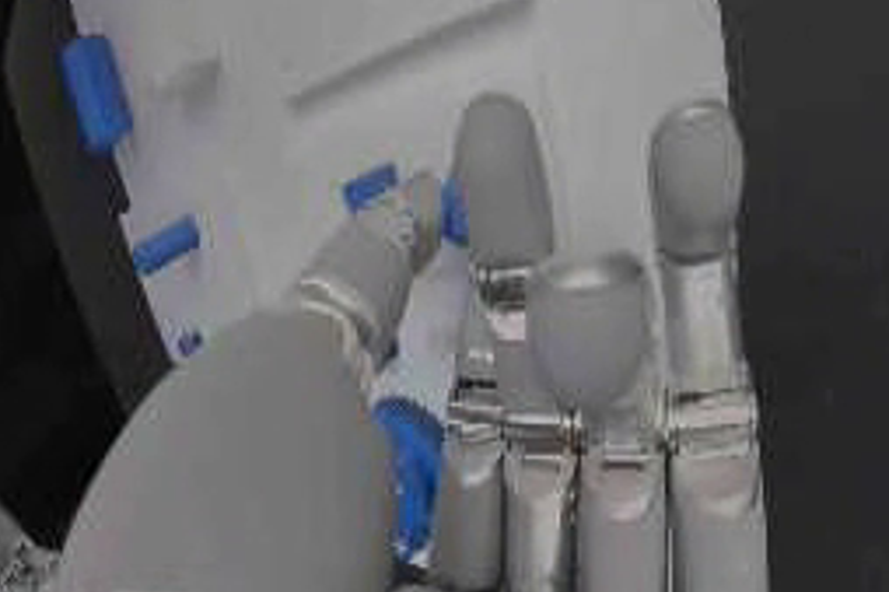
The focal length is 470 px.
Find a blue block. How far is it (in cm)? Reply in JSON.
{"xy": [89, 64], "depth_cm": 24.9}
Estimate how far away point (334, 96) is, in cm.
17.7
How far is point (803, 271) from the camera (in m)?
0.110
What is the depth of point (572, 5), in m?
0.118
